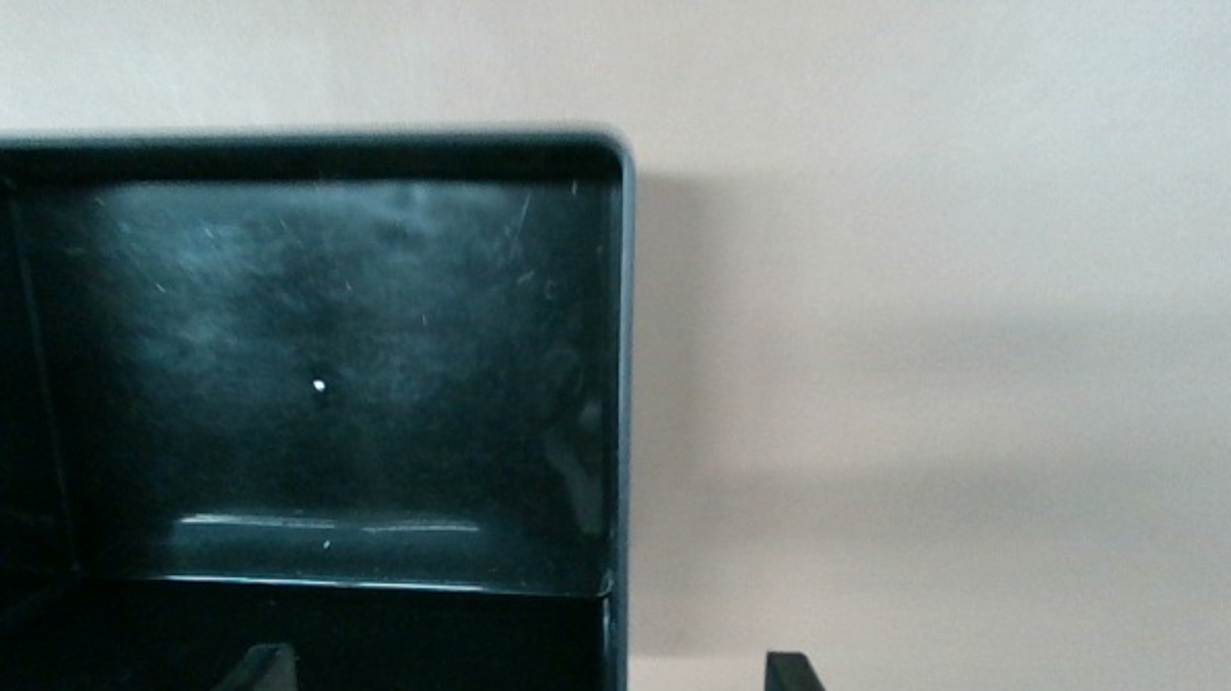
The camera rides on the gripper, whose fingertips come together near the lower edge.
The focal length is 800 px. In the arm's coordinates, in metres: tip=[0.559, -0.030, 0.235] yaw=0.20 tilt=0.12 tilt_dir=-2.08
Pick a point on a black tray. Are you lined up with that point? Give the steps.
Black tray: pixel (271, 388)
Spot straight below the gripper: (601, 404)
Offset right in the image ≈ -0.167 m
Offset up in the image ≈ 0.006 m
Image right, in the arm's axes = (cos(yaw), sin(yaw)) = (cos(0.20), sin(0.20)) = (0.980, 0.199)
Image up, in the arm's axes = (-sin(yaw), cos(yaw)) = (-0.199, 0.980)
Move = offset right × image right + offset up × image up = -0.167 × (0.980, 0.199) + 0.006 × (-0.199, 0.980) = (-0.165, -0.027) m
Target = tip + move = (0.559, -0.030) + (-0.165, -0.027) = (0.394, -0.057) m
Distance to move = √((-0.165)² + (-0.027)²) = 0.167 m
Lined up (within 0.02 m)? 0.167 ≥ 0.02, so no
